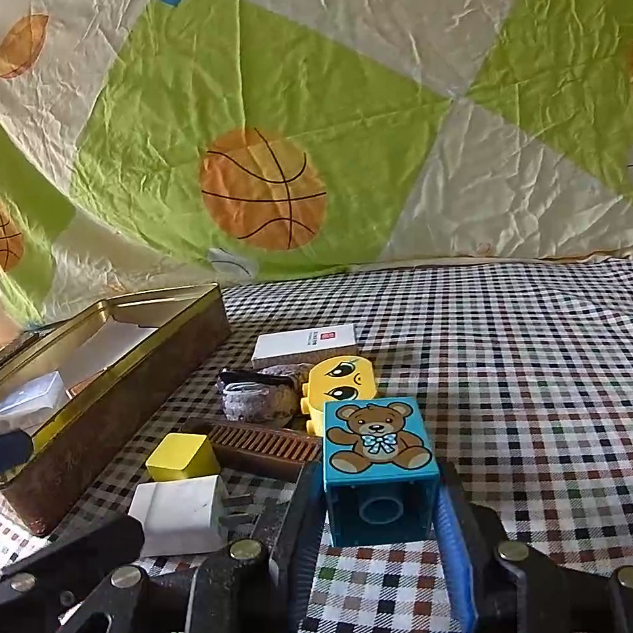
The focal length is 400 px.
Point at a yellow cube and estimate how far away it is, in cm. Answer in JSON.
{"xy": [182, 457], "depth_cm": 18.9}
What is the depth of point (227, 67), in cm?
34.8
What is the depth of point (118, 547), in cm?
9.7
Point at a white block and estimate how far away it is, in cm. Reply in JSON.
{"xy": [179, 513], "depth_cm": 15.9}
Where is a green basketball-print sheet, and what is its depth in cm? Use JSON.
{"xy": [153, 102], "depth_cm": 36.1}
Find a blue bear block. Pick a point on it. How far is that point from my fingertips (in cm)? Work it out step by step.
Where the fingertips would meet: pixel (379, 479), depth ~ 12.9 cm
Blue bear block: pixel (379, 463), depth ~ 10.8 cm
Forward = object depth - fingertip depth = 10.8 - 12.9 = -2.1 cm
Right of the fingertips ~ 0.0 cm
Down from the fingertips ~ -1.1 cm
Total distance = sqrt(forward**2 + right**2 + down**2) = sqrt((-2.1)**2 + 0.0**2 + (-1.1)**2) = 2.4 cm
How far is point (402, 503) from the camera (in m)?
0.108
